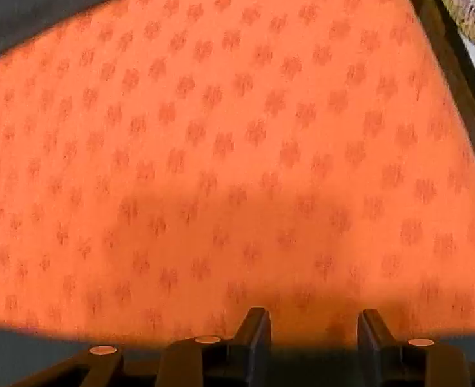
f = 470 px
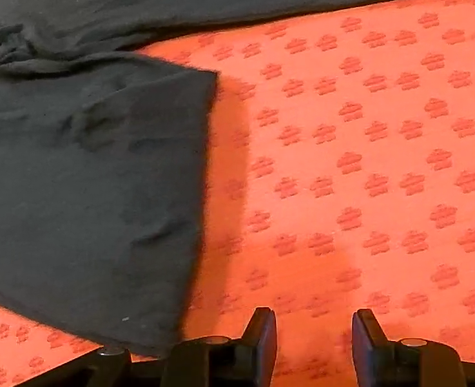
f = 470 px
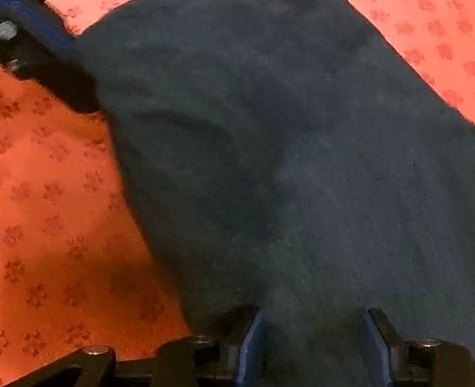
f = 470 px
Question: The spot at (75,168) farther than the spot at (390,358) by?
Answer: 0.134 meters

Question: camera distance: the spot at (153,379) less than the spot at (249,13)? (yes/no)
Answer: Yes

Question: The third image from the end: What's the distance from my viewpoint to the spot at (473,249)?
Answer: 0.211 meters

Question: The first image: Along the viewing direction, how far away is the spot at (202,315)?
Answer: 0.234 meters

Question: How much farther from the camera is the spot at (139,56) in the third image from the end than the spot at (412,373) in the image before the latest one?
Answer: 0.188 meters

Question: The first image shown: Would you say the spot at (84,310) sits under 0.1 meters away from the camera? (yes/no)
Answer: No

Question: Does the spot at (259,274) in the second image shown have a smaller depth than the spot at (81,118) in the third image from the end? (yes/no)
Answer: Yes

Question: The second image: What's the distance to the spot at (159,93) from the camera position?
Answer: 0.272 meters

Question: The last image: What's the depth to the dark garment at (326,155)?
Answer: 0.205 meters

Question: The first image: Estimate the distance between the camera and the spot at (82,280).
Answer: 0.252 meters

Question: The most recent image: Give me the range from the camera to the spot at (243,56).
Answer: 0.206 meters

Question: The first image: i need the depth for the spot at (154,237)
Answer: 0.248 meters

